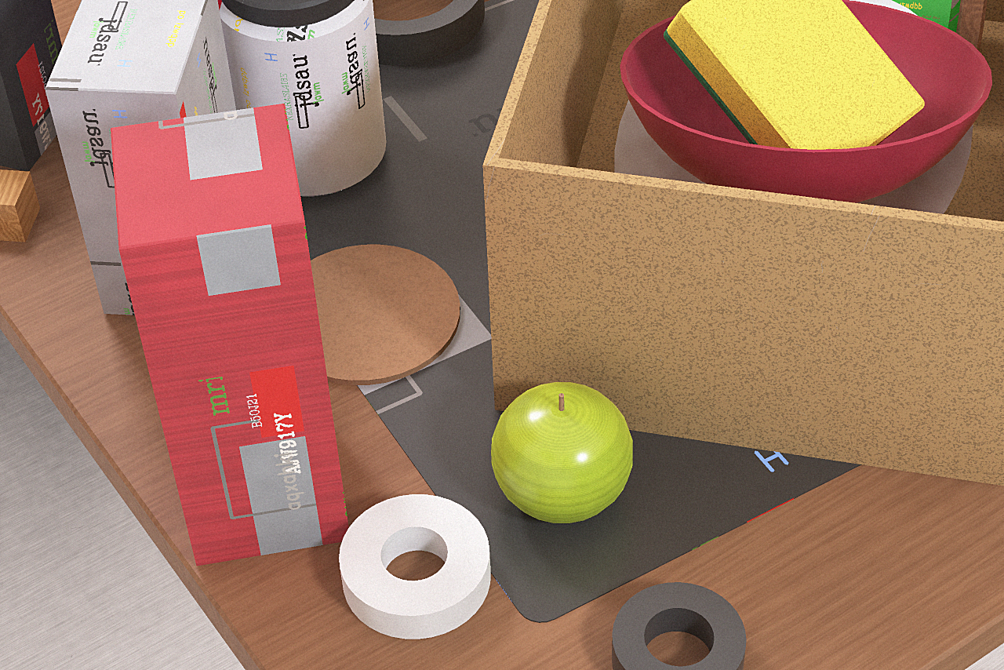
Q1. What's the distance between the coaster located at <382, 312> and the spot at pixel <603, 184>?
A1. 8.5 inches

Q2. How far back from the lens is the spot at pixel <335, 172>?
A2. 43.0 inches

Q3. Find the distance between the spot at pixel <129, 29> and the sponge located at <794, 71>.
A3. 13.2 inches

